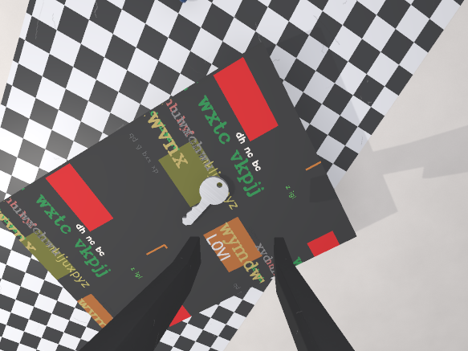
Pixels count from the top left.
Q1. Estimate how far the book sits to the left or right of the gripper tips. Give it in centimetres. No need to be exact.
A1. It comes to 6cm left.

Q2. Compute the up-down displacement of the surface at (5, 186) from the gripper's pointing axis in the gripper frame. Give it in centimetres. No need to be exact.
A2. Estimate: 1cm up.

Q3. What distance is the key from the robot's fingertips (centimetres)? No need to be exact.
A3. About 6cm from the key.

